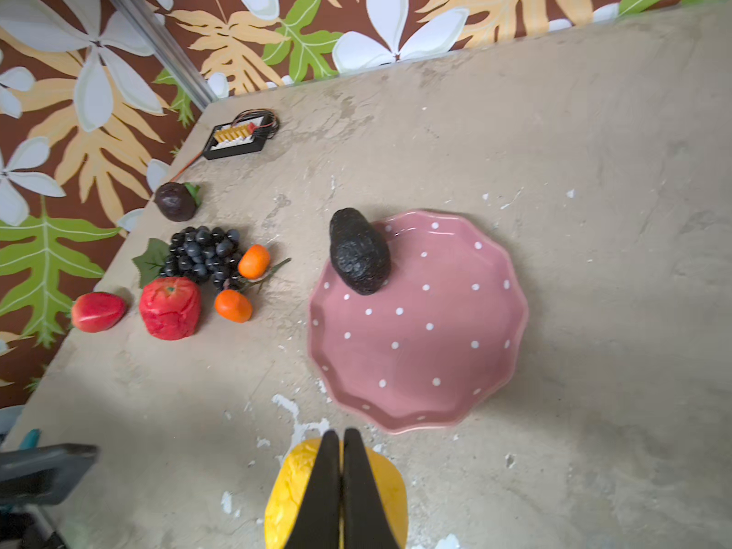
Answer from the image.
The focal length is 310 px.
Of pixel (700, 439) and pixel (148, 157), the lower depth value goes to pixel (700, 439).
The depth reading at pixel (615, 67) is 349 millimeters.
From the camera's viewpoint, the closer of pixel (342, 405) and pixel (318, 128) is pixel (342, 405).
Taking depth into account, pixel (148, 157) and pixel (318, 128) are 415 millimeters apart.
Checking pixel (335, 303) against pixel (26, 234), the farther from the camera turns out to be pixel (26, 234).
